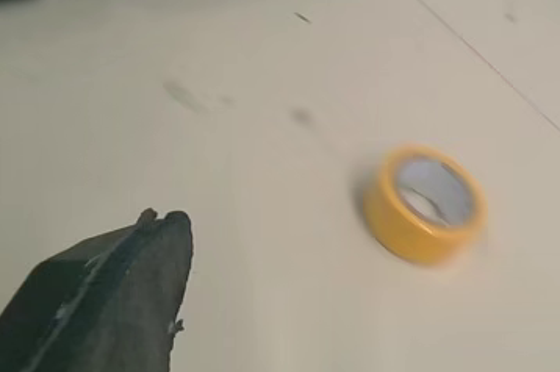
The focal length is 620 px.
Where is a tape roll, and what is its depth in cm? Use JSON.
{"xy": [423, 205], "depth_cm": 24.2}
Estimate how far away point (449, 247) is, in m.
0.226
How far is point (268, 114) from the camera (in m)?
0.254
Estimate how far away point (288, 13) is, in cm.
31.2
